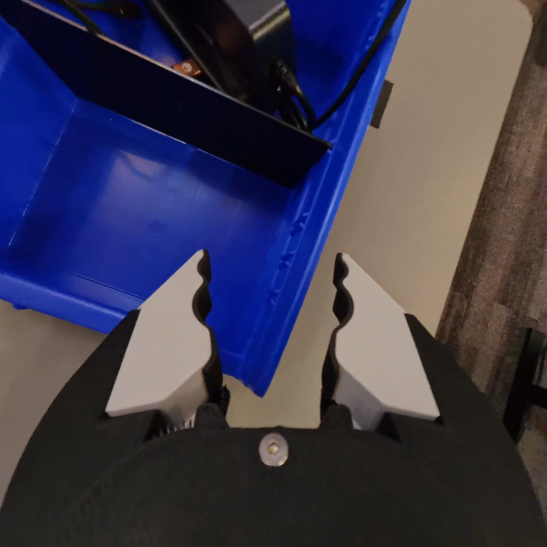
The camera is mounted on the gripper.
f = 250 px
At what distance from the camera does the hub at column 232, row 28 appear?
Approx. 5.2 in
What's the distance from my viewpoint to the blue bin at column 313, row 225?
Approx. 5.0 in
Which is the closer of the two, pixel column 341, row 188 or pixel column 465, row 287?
Pixel column 341, row 188
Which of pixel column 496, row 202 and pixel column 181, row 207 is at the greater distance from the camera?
Pixel column 496, row 202
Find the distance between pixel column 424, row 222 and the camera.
Approx. 9.3 in
